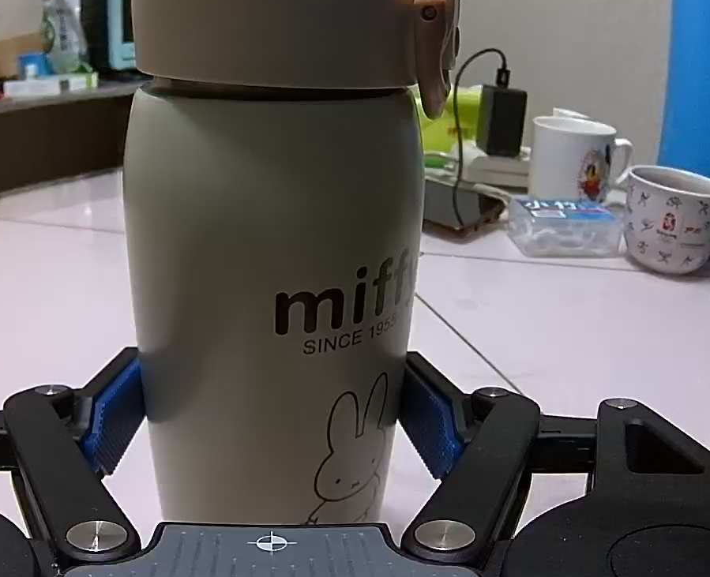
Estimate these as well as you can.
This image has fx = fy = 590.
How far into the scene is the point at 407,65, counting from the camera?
100 mm
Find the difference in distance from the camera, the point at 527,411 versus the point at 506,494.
28 mm
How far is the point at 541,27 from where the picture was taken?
955 mm
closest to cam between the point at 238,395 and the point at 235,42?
The point at 235,42
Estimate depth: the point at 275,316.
104 mm
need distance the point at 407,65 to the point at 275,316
50 mm
